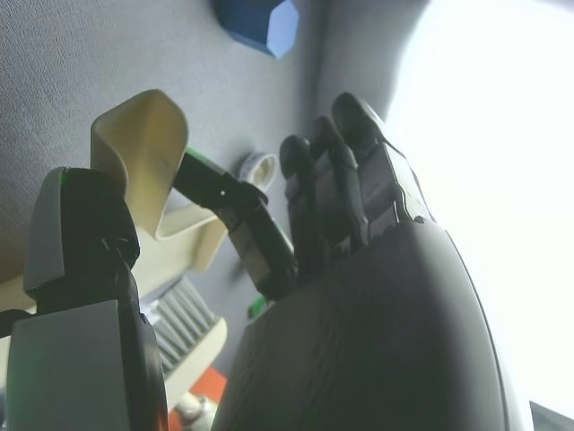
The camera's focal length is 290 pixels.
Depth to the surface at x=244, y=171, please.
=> Depth: 0.270 m.
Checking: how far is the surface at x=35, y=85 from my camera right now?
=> 0.118 m, roughly.
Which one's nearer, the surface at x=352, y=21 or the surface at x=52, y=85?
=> The surface at x=52, y=85 is the nearer one.
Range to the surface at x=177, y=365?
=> 0.283 m from the camera.
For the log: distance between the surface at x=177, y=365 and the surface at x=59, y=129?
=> Just about 0.231 m.
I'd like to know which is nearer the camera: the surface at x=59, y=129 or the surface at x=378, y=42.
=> The surface at x=59, y=129, by the look of it.
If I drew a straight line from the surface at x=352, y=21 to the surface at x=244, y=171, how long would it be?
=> roughly 0.163 m
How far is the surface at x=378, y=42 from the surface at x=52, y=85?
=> roughly 0.238 m
